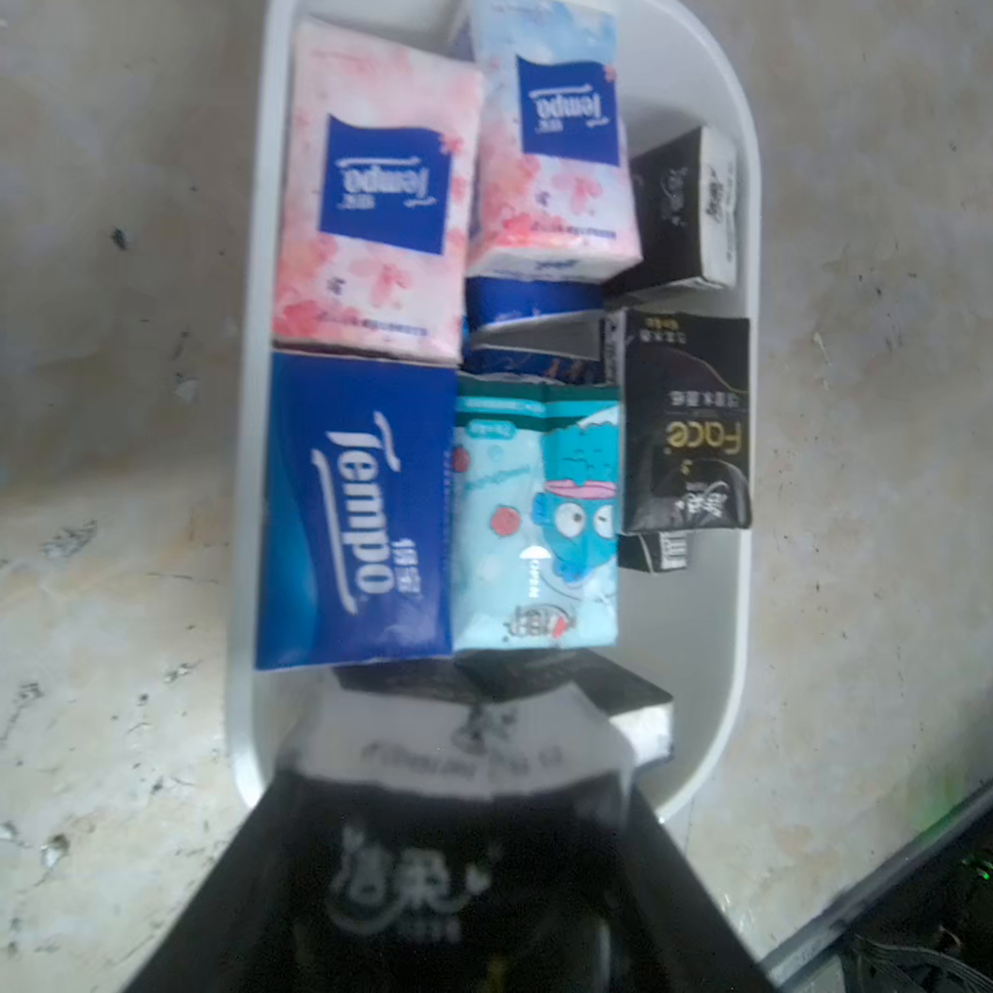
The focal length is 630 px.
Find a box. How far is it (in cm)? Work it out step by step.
Position in the image: (354, 591)
Endpoints: (266, 509), (448, 517)
Apparent span = √((448 − 266)² + (517 − 509)²) = 182 px
Actual span ≈ 4.6 cm
Distance = focal length × actual span / apparent span = 630 × 4.6 / 182 = 15.9 cm
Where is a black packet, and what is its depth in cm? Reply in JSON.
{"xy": [680, 368], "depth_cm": 18.8}
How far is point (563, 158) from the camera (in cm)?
18.3
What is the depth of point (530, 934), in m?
0.071
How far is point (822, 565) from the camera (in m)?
0.323
